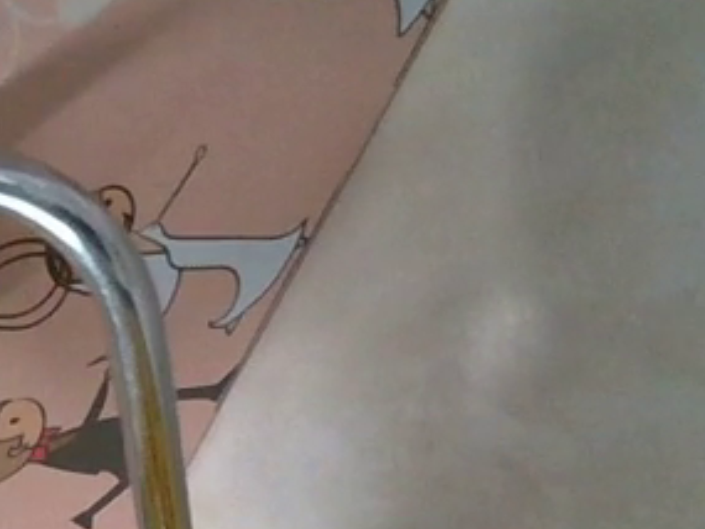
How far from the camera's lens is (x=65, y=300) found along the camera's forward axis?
9.7cm

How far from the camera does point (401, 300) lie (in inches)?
4.26

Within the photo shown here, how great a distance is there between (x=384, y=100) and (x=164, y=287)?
0.031m

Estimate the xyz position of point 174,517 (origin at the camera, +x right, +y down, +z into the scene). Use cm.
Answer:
(-1.6, 2.3, 8.5)

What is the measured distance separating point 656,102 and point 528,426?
3.2 cm

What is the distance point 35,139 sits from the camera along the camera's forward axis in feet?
0.275

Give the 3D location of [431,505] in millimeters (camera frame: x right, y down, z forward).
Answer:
(8, 26, 105)

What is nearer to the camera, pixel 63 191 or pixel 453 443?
pixel 63 191

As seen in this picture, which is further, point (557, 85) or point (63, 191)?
point (557, 85)

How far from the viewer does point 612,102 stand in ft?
0.312

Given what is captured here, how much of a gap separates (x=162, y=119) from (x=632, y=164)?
4.3 cm

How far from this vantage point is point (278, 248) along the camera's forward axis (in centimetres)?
11.3

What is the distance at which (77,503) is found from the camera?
0.118 m

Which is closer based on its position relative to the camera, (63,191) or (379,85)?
(63,191)

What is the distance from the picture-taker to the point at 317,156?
10.8cm

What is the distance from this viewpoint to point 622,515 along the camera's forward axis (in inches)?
3.65

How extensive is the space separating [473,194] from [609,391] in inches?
0.94

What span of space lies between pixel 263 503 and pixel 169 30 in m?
0.061

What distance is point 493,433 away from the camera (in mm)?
101

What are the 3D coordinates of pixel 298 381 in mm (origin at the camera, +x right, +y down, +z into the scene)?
(-7, 14, 117)

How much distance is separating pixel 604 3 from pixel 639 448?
4.0cm
